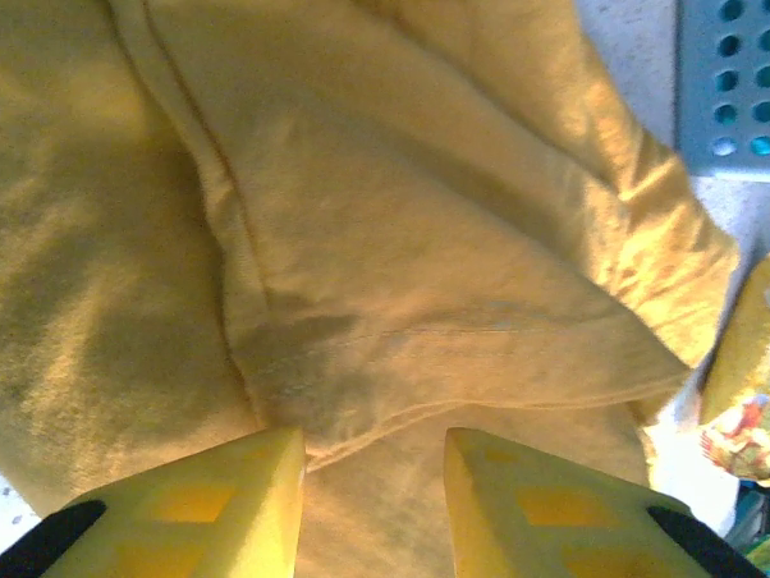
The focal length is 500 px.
<question>Can you see if the yellow cloth at (448, 238) is left of the fingertips? Reply YES or NO.</question>
<answer>NO</answer>
<question>How far away from the viewer does the yellow cloth at (448, 238) sit?</question>
<answer>11.8 cm</answer>
